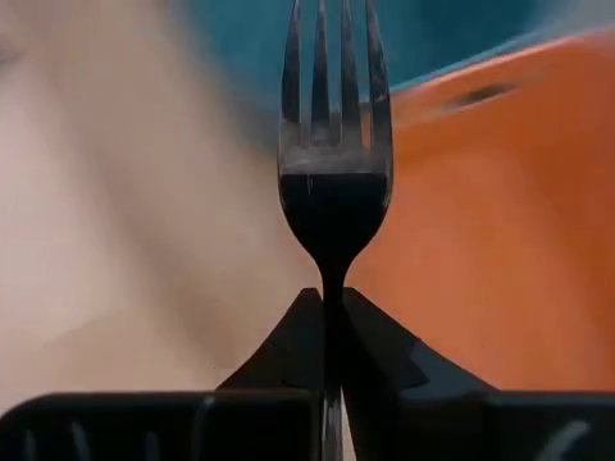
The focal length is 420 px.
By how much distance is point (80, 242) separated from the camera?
0.248 m

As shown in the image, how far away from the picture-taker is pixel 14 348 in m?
0.229

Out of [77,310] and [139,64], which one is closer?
[77,310]

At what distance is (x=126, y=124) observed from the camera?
26.8 centimetres

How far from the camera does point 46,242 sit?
0.799 feet

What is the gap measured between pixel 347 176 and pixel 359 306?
0.030 meters

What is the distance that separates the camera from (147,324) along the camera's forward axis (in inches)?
9.85

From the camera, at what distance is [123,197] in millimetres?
259

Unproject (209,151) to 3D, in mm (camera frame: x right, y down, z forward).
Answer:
(-66, -53, 279)

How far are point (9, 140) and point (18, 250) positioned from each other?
0.069m

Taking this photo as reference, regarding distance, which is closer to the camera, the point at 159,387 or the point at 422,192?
the point at 159,387

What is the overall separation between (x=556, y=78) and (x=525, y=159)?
0.066 meters

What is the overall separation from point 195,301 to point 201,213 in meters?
0.057

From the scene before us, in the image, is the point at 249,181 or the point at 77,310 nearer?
the point at 77,310

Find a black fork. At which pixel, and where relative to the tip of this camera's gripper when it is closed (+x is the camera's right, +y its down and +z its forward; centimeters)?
[335, 192], offset (0.0, -2.8, -1.1)

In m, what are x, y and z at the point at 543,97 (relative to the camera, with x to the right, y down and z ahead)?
(0.139, -0.078, 0.248)

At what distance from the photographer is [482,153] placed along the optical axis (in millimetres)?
301

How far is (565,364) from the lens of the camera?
12.10 inches
